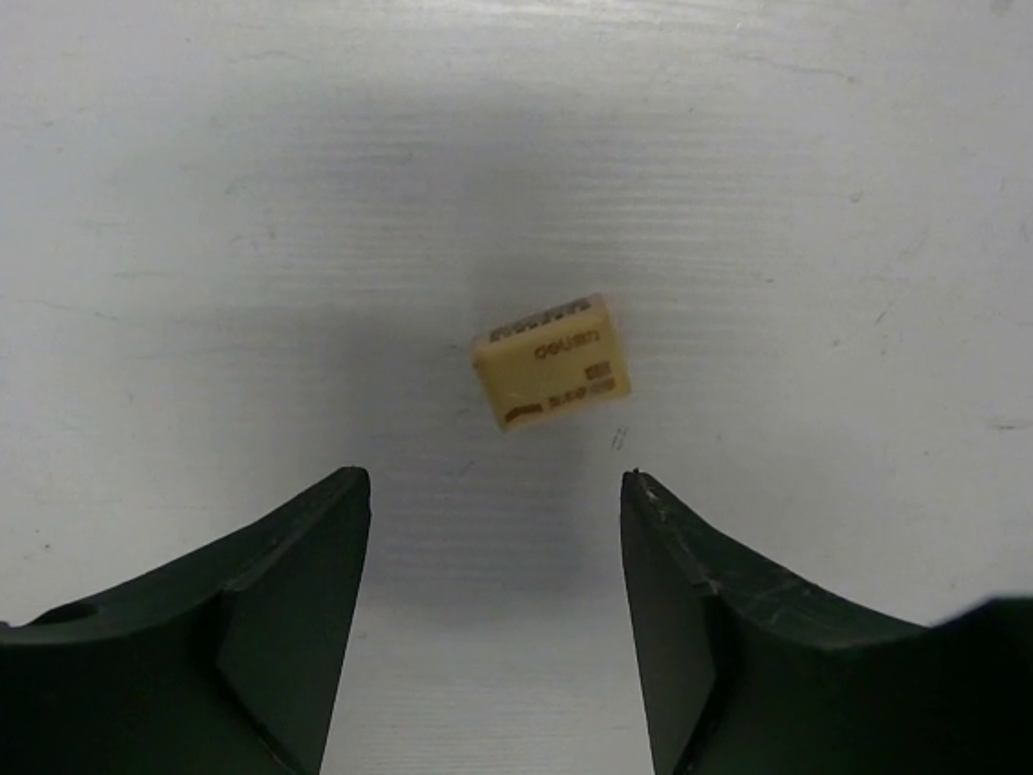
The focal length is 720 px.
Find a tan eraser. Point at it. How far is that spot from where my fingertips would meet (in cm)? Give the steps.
Where the fingertips would meet: pixel (491, 487), depth ≈ 14.9 cm
Tan eraser: pixel (550, 363), depth ≈ 16.2 cm
Forward = object depth − fingertip depth = 16.2 − 14.9 = 1.3 cm
Right of the fingertips ≈ 1.3 cm
Down from the fingertips ≈ -2.6 cm
Total distance = √(forward² + right² + down²) = √(1.3² + 1.3² + (-2.6)²) = 3.2 cm
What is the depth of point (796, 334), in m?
0.17
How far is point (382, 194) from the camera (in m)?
0.16
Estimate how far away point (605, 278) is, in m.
0.17
